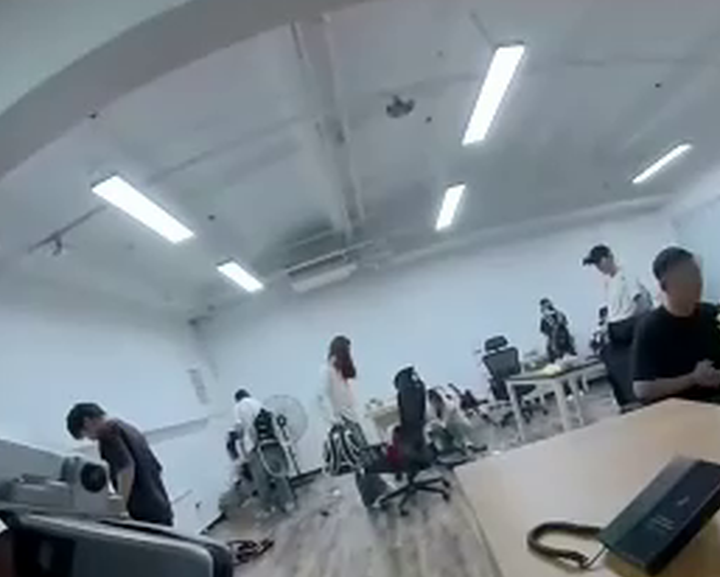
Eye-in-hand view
- depth at the point at (214, 488): 4.62 m
- measured depth of the point at (4, 404): 2.57 m
- which nearer the point at (197, 292) or the point at (455, 124): The point at (455, 124)
- true distance the point at (455, 124) to the point at (298, 443): 4.17 m
- measured distance the point at (214, 488) to the point at (4, 404): 2.77 m
- real distance the point at (516, 359) to the point at (648, 219): 3.09 m
